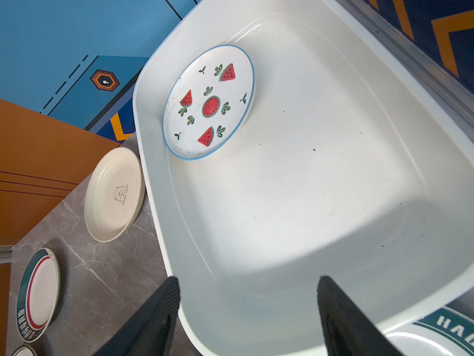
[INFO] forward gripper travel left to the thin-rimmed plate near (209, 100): 316 mm
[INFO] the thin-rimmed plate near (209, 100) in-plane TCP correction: 64 mm to the left, 33 mm up
